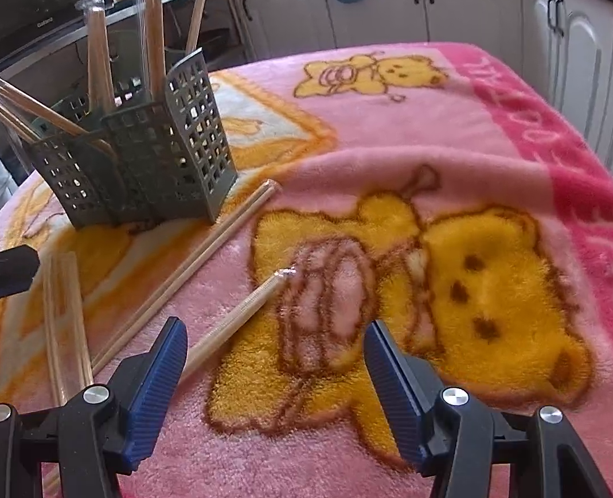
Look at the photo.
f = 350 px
Less than 70 cm from the camera: is that where the spot at (425, 119) is? Reply YES or NO. Answer: YES
Less than 2.9 cm from the camera: is that where the spot at (525, 447) is? Reply YES or NO. Answer: NO
Less than 20 cm from the camera: is that where the spot at (235, 107) is? Reply YES or NO. Answer: NO
Less than 10 cm from the camera: is that where the spot at (126, 462) is? Reply YES or NO. Answer: YES
Less than 50 cm from the camera: is that where the spot at (194, 132) is? Reply YES or NO. Answer: YES
